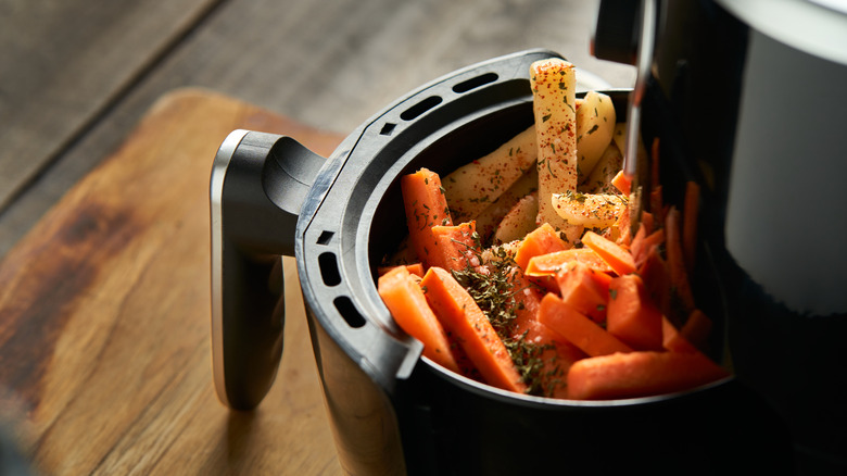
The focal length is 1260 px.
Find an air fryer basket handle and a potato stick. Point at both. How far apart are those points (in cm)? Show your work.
Air fryer basket handle: at (253, 257), depth ≈ 55.8 cm
Potato stick: at (556, 137), depth ≈ 51.5 cm
Offset across the image ≈ 13.9 cm
Depth offset = 55.8 − 51.5 = 4.3 cm
Distance = √(offset across the image² + depth offset²) = √(13.9² + 4.3²) = 14.5 cm
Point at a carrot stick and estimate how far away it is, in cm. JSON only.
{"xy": [640, 374], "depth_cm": 43.6}
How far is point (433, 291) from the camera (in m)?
0.48
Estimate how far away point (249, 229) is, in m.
0.54
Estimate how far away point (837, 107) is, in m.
0.38
